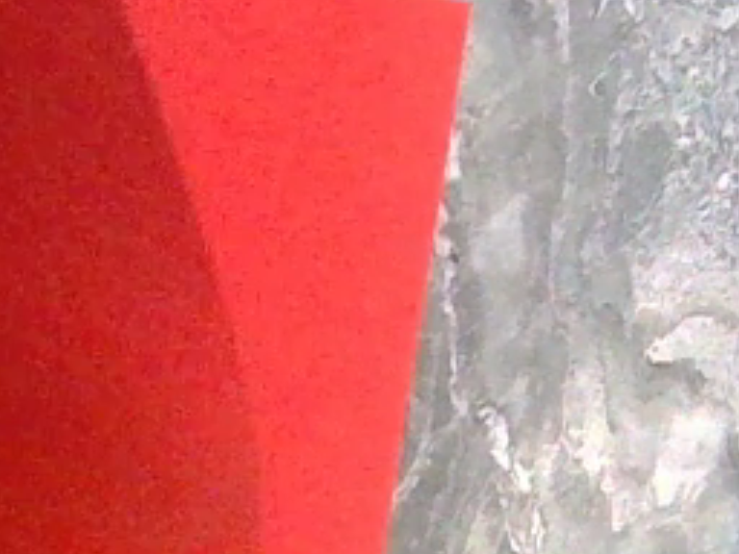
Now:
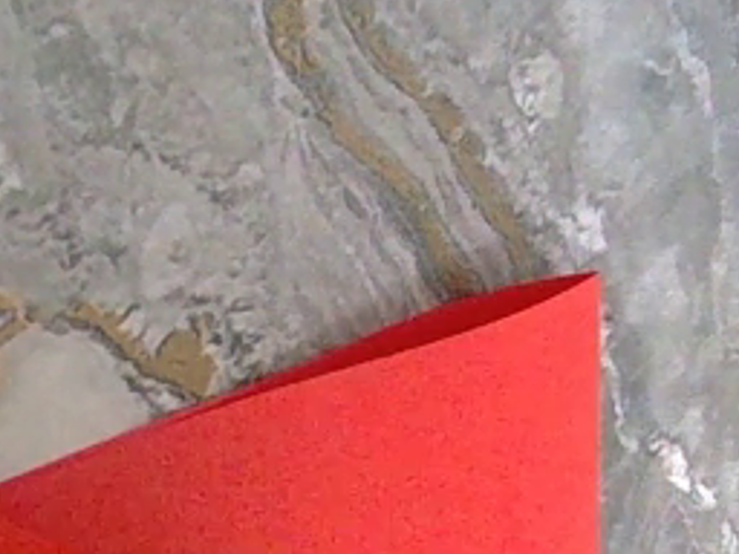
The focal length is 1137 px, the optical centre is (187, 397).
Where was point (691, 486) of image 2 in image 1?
[510, 464]
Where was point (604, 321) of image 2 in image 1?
[450, 261]
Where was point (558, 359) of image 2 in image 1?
[408, 286]
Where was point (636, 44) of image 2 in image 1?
out of view
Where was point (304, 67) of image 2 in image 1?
out of view
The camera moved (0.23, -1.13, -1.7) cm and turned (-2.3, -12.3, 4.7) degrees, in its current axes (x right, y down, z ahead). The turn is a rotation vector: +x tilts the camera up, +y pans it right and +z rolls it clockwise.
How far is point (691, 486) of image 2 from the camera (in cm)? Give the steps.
Match in image 1: (510, 464)
Lens distortion: small
Corrected for the turn = (510, 464) rotated by (2.3, 12.3, -4.7) degrees = (798, 382)
Parallax in x = 798 − 691 = 107 px
Pixels from centre = 798 − 187 = 611 px
Depth = (focal length × move right − pixels from centre × move ahead) / parallax = (1137 × 0.23 − 611 × (-1.7)) / 107 = (261.51 − (-1038.7)) / 107 = 1300.21 / 107 = 12.2 cm
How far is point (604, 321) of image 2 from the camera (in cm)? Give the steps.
Match in image 1: (450, 261)
Lens distortion: small
Corrected for the turn = (450, 261) rotated by (2.3, 12.3, -4.7) degrees = (712, 169)
Parallax in y = 169 − 321 = -152 px
Pixels from centre = 169 − 397 = -228 px
Depth = (focal length × move down − pixels from centre × move ahead) / parallax = (1137 × (-1.13) − (-228) × (-1.7)) / (-152) = (-1284.81 − 387.6) / (-152) = -1672.41 / (-152) = 11.0 cm
